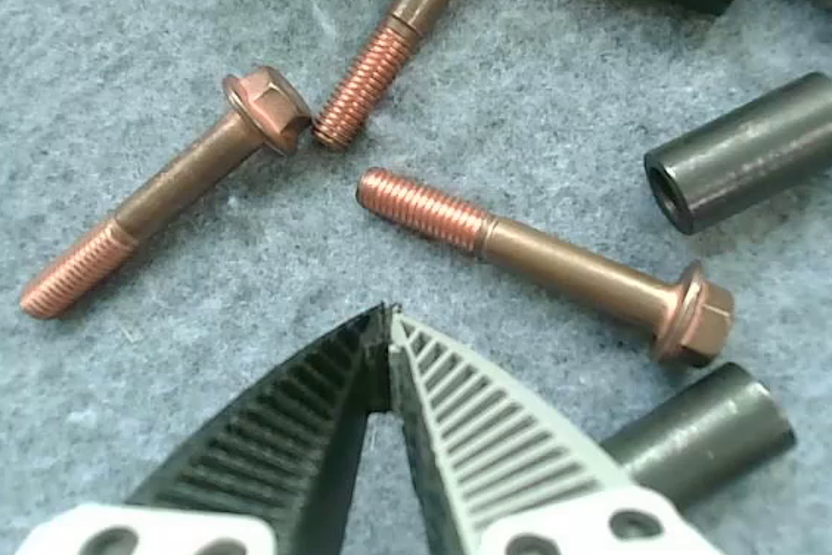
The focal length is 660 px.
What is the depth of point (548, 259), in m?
0.13
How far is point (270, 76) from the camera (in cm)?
13.6
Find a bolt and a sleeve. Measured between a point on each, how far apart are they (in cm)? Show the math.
Bolt: pixel (546, 264), depth ≈ 12.9 cm
Sleeve: pixel (702, 434), depth ≈ 11.7 cm
Offset in the image plane ≈ 3.8 cm
Depth offset = 12.9 − 11.7 = 1.2 cm
Total distance = √(offset in the image plane² + depth offset²) = √(3.8² + 1.2²) = 4.0 cm
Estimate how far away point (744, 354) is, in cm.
13.1
